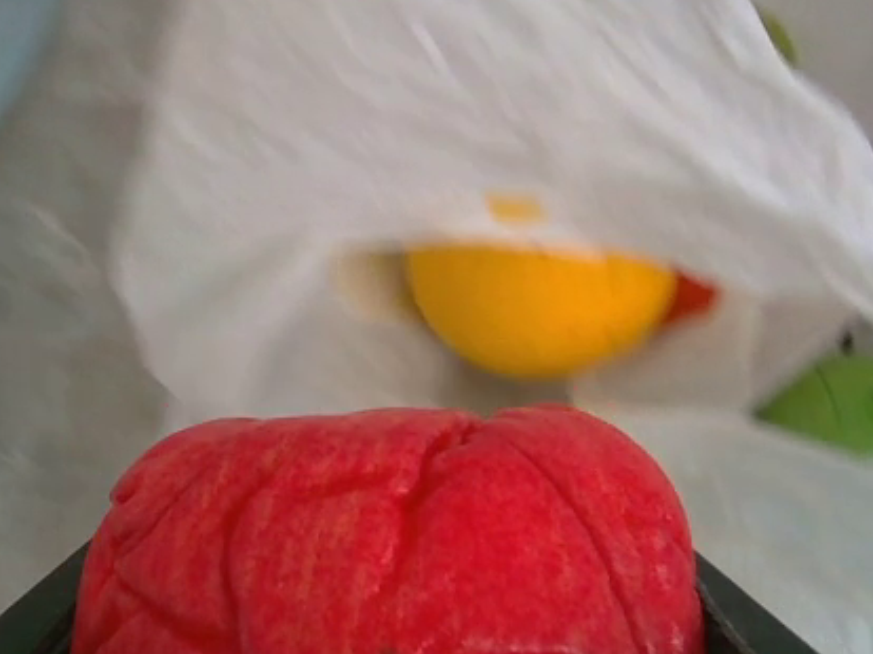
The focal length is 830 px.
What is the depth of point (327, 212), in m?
0.161
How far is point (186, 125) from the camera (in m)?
0.150
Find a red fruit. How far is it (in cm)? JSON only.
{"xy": [382, 600], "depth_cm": 6.3}
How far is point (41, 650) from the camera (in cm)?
6.5
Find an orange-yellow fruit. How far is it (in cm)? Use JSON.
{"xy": [540, 304], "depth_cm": 21.3}
